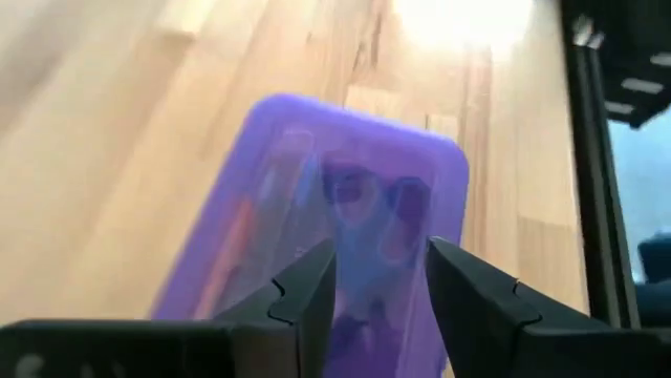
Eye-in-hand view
pixel (482,120) depth value: 28.0 centimetres.
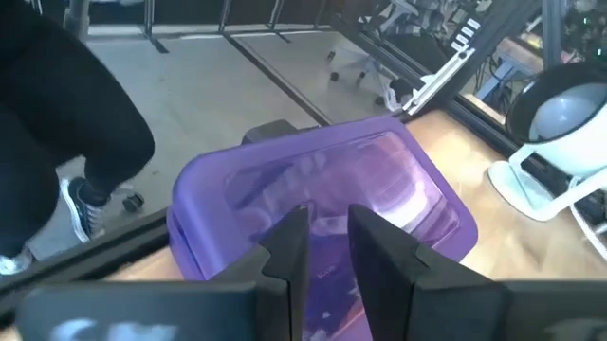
pixel (121,74) depth value: 158.4 centimetres.
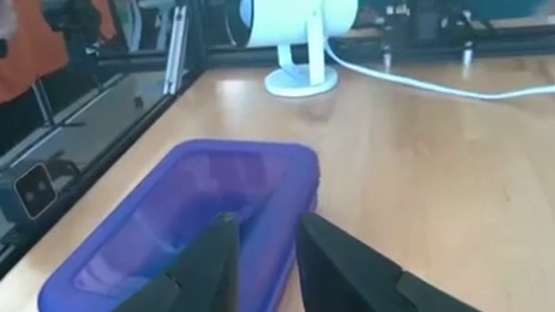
pixel (526,103) depth value: 53.7 centimetres.
